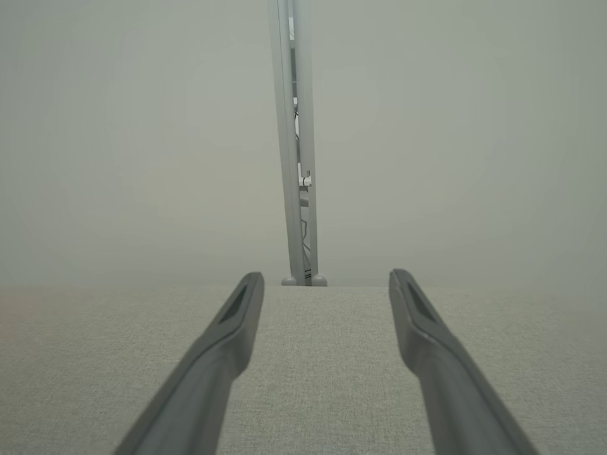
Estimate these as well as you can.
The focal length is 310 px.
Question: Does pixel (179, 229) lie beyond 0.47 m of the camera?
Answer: Yes.

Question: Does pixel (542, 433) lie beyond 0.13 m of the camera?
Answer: Yes.

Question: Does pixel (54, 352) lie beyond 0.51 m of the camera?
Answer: No.

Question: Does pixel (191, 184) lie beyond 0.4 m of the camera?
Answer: Yes.

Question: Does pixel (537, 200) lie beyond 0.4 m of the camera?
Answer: Yes.

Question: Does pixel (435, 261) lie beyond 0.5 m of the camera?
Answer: Yes.

